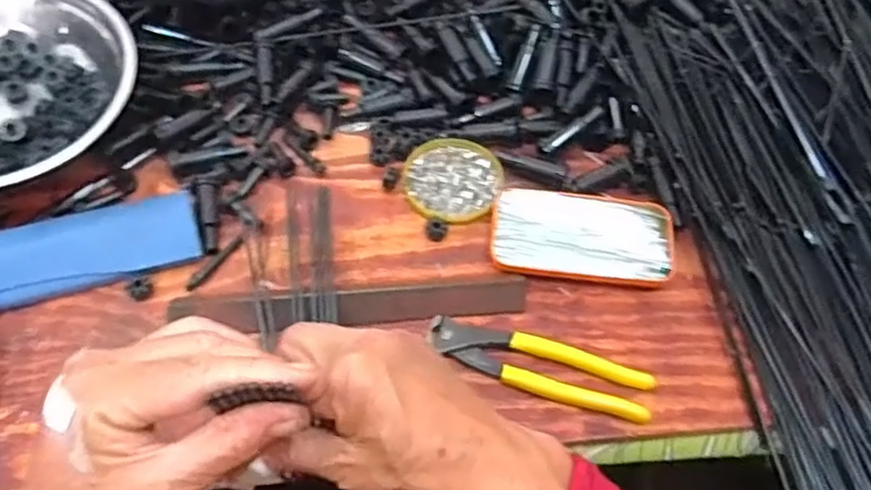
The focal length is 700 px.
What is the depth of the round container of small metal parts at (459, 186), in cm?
61.1
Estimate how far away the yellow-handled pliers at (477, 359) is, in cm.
51.4
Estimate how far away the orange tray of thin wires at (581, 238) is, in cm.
57.5
